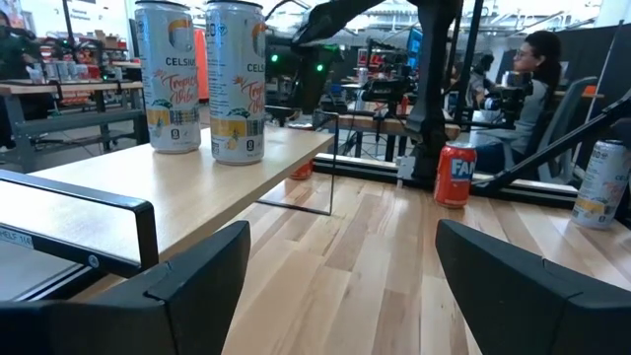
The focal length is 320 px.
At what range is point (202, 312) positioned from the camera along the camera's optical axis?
7.2cm

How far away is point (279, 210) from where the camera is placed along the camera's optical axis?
58.5 centimetres

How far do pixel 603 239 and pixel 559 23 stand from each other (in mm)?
4380

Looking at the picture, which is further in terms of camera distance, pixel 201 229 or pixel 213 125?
pixel 213 125

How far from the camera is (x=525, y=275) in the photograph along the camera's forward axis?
6.7cm

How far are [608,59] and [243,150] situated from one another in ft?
13.956

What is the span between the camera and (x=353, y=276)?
408mm

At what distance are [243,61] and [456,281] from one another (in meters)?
0.277

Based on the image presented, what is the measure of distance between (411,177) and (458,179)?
127mm

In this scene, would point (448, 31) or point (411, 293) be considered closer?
point (411, 293)

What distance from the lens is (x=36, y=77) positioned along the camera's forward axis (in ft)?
8.389

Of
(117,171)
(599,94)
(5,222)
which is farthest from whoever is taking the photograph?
(599,94)

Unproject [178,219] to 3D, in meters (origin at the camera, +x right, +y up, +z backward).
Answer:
(-0.096, -0.027, -0.219)

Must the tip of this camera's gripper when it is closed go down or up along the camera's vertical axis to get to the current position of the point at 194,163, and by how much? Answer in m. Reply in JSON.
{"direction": "up", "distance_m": 0.037}

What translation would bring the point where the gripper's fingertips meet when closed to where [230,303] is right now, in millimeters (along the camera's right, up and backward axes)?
(-34, -15, 21)

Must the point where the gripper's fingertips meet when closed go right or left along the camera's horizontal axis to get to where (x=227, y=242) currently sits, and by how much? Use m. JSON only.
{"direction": "left", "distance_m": 0.035}

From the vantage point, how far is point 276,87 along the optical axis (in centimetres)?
61.9

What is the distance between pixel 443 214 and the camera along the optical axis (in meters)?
0.599

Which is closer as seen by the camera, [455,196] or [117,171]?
[117,171]

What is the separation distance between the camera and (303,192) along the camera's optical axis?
669 mm

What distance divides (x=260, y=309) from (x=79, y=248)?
0.210m

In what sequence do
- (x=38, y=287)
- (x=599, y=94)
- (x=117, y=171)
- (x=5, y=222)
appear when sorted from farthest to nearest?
(x=599, y=94), (x=38, y=287), (x=117, y=171), (x=5, y=222)

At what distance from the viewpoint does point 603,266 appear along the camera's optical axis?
455mm

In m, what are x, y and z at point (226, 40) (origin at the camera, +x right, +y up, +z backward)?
(-0.085, 0.129, -0.295)

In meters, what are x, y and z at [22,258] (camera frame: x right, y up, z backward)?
(-0.328, -0.087, -0.350)

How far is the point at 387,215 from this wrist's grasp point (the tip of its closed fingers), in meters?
0.495

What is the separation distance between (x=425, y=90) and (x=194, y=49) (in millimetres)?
480
